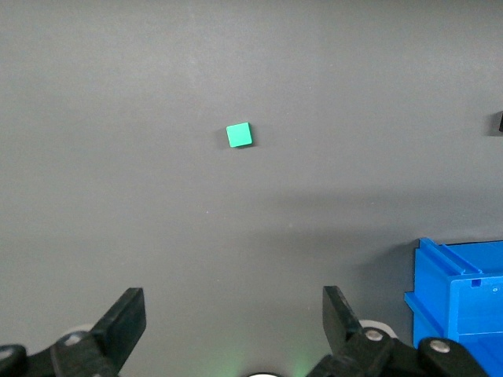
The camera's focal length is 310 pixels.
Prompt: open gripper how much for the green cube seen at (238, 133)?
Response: 3.8 cm.

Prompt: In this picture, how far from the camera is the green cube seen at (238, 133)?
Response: 50.8 cm.

